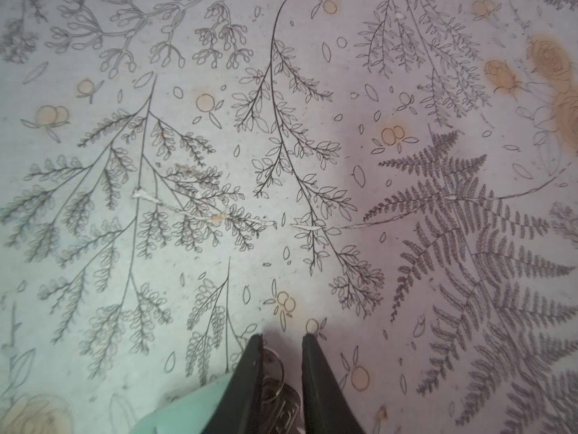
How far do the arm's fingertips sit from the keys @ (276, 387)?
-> 0.016 m
